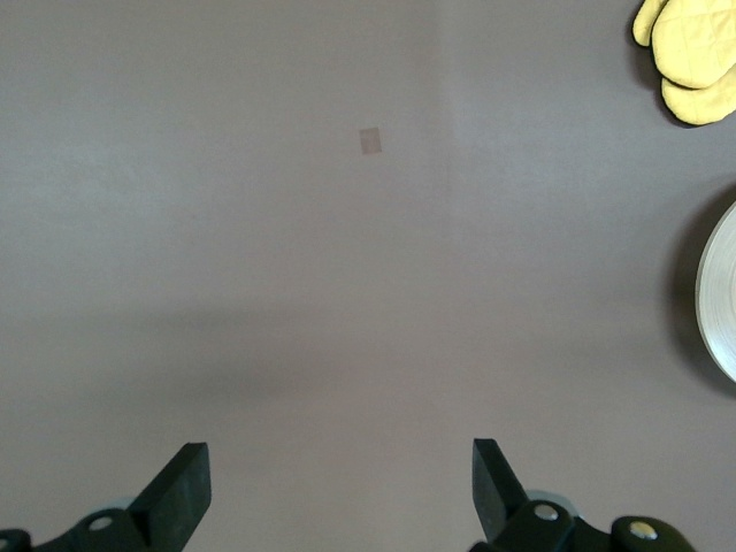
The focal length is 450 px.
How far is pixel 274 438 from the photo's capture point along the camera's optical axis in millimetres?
575

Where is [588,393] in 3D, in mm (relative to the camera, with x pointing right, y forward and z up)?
(279, 570, -145)

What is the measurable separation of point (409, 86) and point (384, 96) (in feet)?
0.10

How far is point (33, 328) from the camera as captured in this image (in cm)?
55.6

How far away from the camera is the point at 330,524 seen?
0.59 metres

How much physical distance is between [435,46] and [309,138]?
181 mm

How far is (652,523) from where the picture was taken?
96mm

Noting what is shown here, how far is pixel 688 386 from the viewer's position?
1.871 feet

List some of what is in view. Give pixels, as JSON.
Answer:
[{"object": "plate", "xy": [722, 303]}]

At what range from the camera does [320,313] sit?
0.55m

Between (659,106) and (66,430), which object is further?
(66,430)

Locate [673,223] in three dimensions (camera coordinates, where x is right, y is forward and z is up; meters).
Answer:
(0.371, 0.544, 0.071)

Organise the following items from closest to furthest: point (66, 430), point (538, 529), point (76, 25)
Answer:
point (538, 529) < point (76, 25) < point (66, 430)

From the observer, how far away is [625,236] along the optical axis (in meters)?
0.55

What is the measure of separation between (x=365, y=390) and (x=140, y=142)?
0.41 metres

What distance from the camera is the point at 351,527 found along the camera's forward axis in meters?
0.59

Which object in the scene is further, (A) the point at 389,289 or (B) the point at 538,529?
(A) the point at 389,289

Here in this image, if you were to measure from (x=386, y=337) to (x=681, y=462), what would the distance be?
0.43 metres
